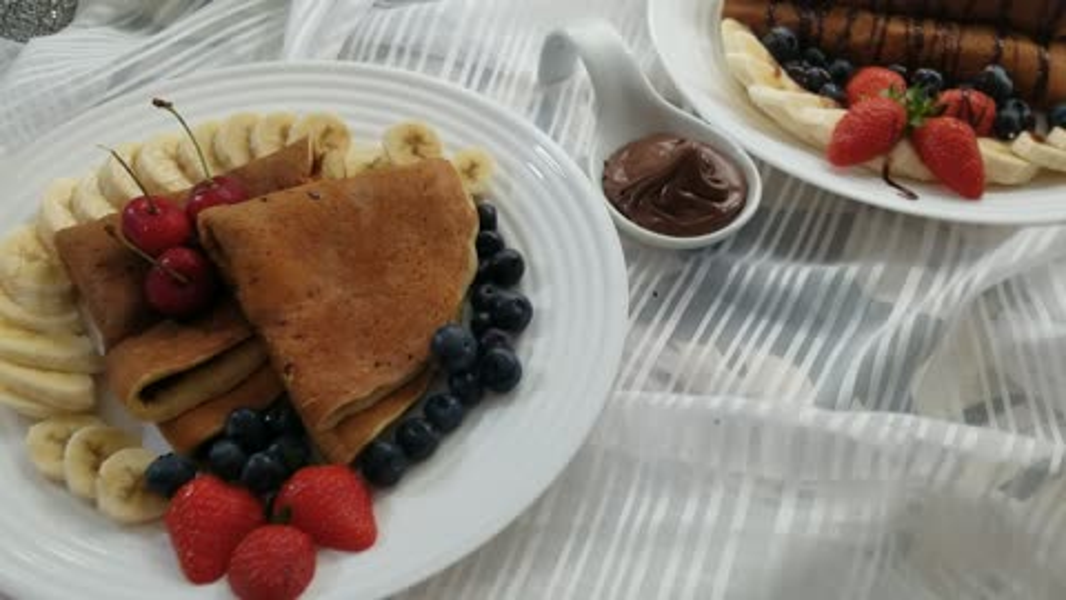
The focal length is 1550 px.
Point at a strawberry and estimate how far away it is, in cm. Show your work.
Pixel: (209, 525)
Opposite edges: (187, 576), (227, 485)
Span in pixels = sqrt((227 - 187)**2 + (576 - 485)**2) = 99 px
Actual span ~ 3.6 cm
Depth = focal length * actual span / span in pixels = 1550 * 3.6 / 99 = 56.4 cm
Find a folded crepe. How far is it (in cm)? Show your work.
Pixel: (349, 278)
Opposite edges: (265, 341), (465, 194)
Span in pixels = sqrt((465 - 265)**2 + (341 - 194)**2) = 248 px
Actual span ~ 10.0 cm
Depth = focal length * actual span / span in pixels = 1550 * 10.0 / 248 = 62.5 cm
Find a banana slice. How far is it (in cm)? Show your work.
Pixel: (54, 443)
Opposite edges: (34, 465), (74, 416)
Span in pixels = sqrt((74 - 34)**2 + (465 - 416)**2) = 63 px
Actual span ~ 2.4 cm
Depth = focal length * actual span / span in pixels = 1550 * 2.4 / 63 = 59.0 cm
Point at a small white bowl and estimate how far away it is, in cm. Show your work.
Pixel: (636, 121)
Opposite edges: (560, 30), (731, 234)
Span in pixels = sqrt((731 - 560)**2 + (234 - 30)**2) = 266 px
Actual span ~ 12.3 cm
Depth = focal length * actual span / span in pixels = 1550 * 12.3 / 266 = 71.7 cm
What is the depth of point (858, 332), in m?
0.646
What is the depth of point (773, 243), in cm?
68.4
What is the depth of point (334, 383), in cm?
59.5
